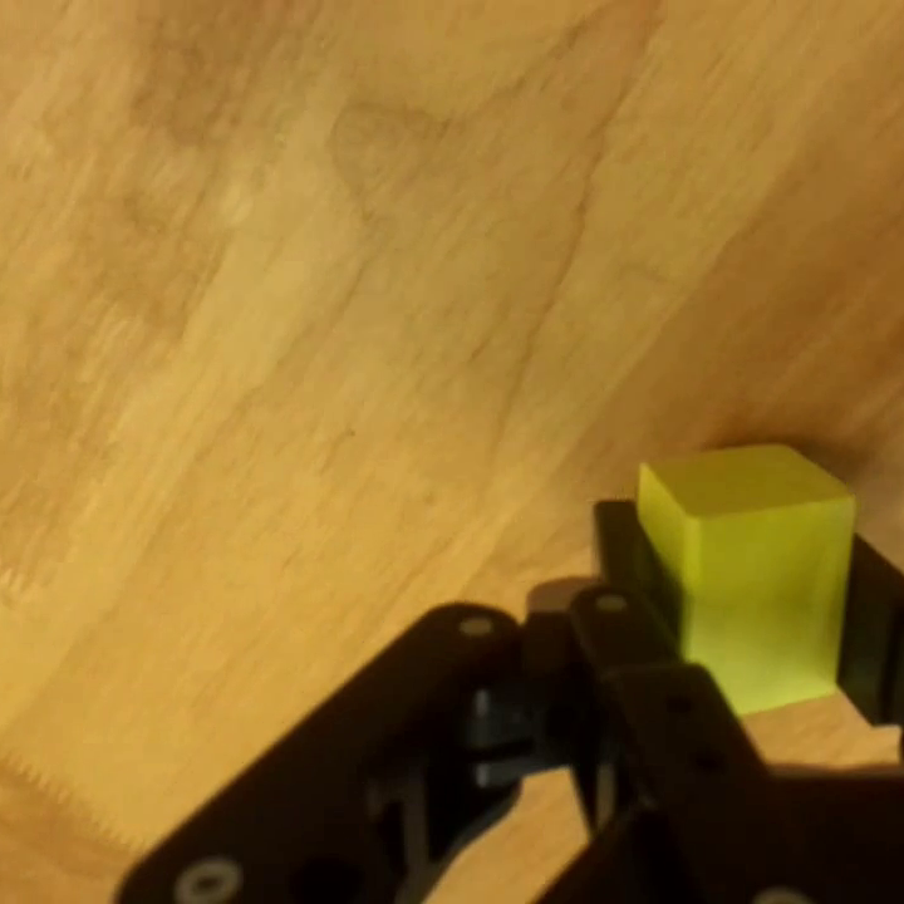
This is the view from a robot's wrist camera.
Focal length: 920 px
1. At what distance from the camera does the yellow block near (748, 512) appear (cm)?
About 13.9 centimetres
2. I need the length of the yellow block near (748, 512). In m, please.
About 0.043 metres
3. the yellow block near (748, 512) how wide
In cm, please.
About 2.7 centimetres
